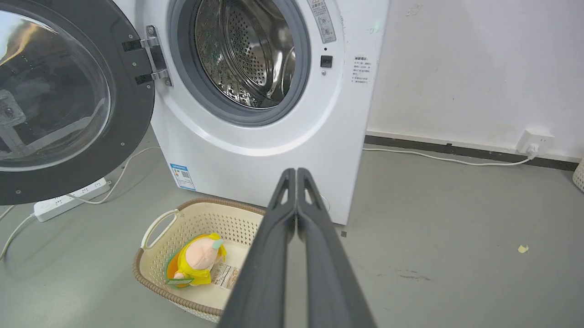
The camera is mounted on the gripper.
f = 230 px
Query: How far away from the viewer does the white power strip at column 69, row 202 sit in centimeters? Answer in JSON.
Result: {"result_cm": 78.2}
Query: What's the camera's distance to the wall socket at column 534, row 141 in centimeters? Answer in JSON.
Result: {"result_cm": 81.6}
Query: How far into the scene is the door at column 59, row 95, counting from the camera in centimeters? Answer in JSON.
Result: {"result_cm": 40.3}
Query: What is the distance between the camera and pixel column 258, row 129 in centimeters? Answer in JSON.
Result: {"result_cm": 57.6}
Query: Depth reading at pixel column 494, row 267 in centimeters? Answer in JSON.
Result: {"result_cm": 57.2}
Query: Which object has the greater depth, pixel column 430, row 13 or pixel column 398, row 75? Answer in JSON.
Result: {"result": "pixel column 398, row 75"}
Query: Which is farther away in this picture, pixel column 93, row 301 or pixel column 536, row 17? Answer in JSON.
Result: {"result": "pixel column 536, row 17"}
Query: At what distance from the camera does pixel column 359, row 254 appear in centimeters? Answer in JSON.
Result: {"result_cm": 62.4}
